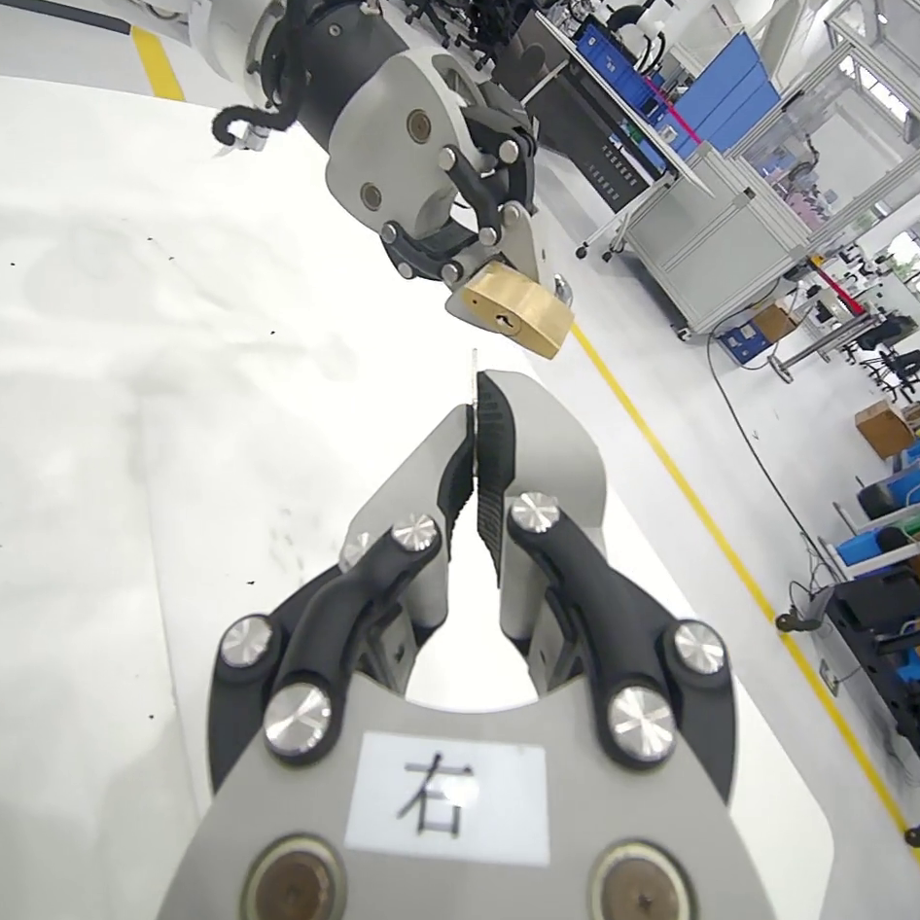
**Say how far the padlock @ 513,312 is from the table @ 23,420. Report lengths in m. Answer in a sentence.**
The table @ 23,420 lies at a distance from the padlock @ 513,312 of about 0.291 meters.

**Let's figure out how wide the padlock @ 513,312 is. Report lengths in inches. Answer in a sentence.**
The physical width of the padlock @ 513,312 comes out to 1.0 inches.

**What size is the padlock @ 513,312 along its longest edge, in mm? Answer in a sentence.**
Judging from the image, the padlock @ 513,312 is about 47 millimeters long.

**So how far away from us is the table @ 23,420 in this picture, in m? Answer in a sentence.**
The estimated depth of the table @ 23,420 from the camera is 0.257 meters.

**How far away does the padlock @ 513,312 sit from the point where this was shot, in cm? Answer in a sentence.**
In camera coordinates, the padlock @ 513,312 has a depth of 18.8 centimeters.

